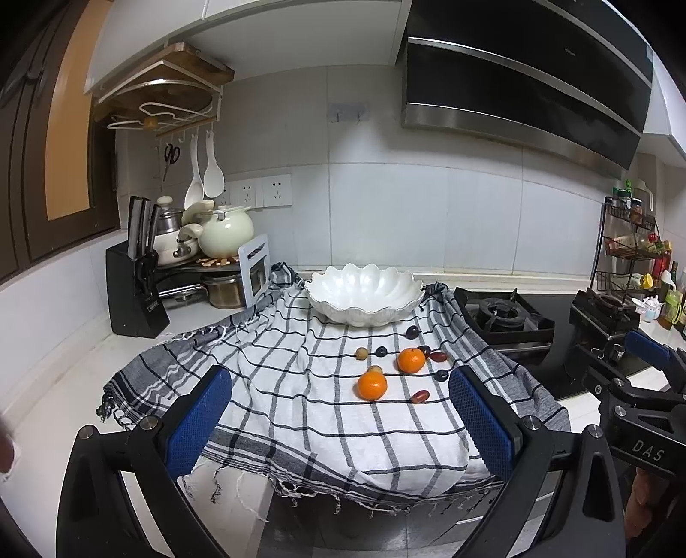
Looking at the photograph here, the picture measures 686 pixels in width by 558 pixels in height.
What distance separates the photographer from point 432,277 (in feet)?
2.464

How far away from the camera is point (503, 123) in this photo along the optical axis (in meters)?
0.465

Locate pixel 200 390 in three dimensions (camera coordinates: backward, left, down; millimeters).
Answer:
(-89, 55, 39)

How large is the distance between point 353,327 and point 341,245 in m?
0.284

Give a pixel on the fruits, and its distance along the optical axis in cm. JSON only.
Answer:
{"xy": [373, 386], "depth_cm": 36.3}

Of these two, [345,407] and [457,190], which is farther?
[457,190]

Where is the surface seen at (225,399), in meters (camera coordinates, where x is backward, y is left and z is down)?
(-0.105, 0.052, 0.049)

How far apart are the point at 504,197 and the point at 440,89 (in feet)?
1.240

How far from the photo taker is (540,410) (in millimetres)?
277

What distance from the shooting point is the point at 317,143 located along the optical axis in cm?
63.8

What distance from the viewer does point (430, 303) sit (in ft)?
2.071

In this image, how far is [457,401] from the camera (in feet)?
0.338

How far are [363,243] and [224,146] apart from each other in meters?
0.520

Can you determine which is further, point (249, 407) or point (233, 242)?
point (233, 242)

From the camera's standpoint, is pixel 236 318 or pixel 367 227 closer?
pixel 236 318

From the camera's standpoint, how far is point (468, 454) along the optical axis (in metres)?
0.256

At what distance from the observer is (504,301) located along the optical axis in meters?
0.551

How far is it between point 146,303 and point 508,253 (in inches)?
40.22
